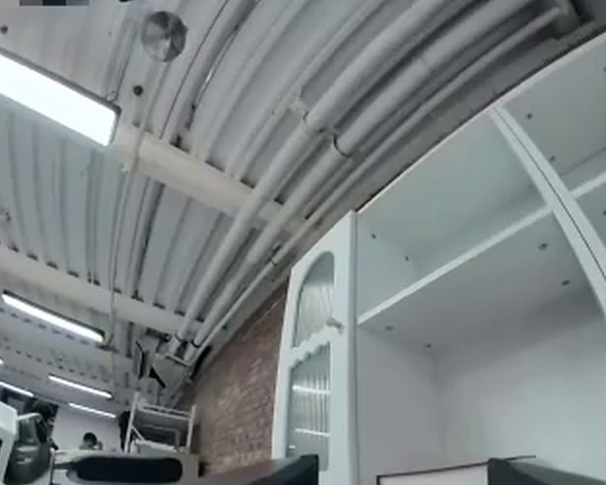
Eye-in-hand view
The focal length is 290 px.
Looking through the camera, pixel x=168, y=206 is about 2.36 metres away.
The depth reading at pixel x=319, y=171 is 1.42 metres.
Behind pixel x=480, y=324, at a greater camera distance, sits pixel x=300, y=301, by 0.32 metres.
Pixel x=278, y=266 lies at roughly 2.00 metres from the camera.
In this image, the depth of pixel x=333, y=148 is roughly 1.33 metres.
